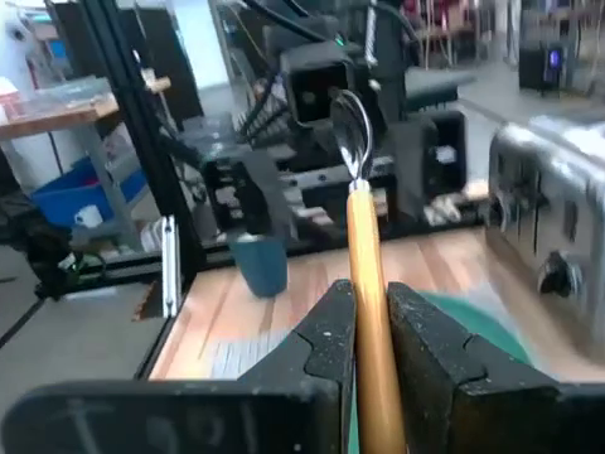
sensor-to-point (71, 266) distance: 78.2 cm
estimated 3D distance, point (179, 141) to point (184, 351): 31.4 cm
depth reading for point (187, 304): 65.0 cm
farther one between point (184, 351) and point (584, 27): point (584, 27)
